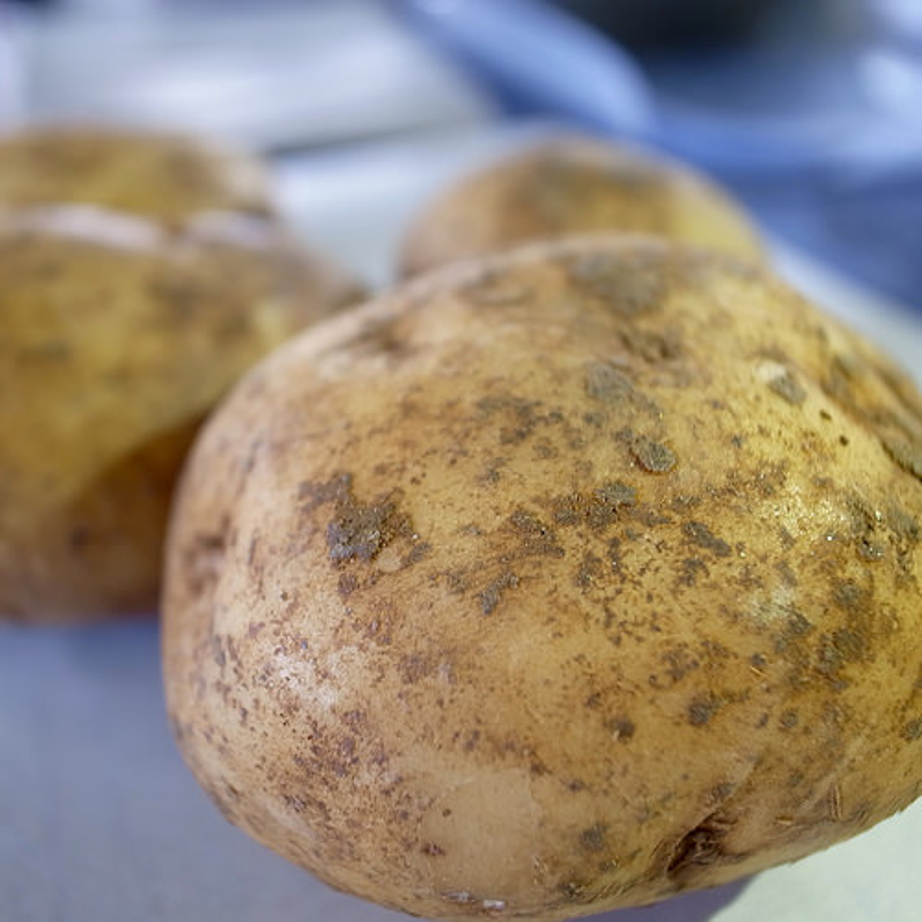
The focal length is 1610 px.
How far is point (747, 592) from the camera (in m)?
0.189
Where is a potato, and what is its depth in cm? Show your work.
Location: (574, 203)
Edge pixels: (412, 225), (725, 196)
Size in pixels = sqrt((725 - 412)**2 + (225 - 196)**2) = 314 px
Real size ~ 5.8 cm
Depth = focal length * real size / size in pixels = 1610 * 5.8 / 314 = 29.7 cm
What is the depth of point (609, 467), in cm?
19.6
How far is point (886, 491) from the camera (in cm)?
20.0
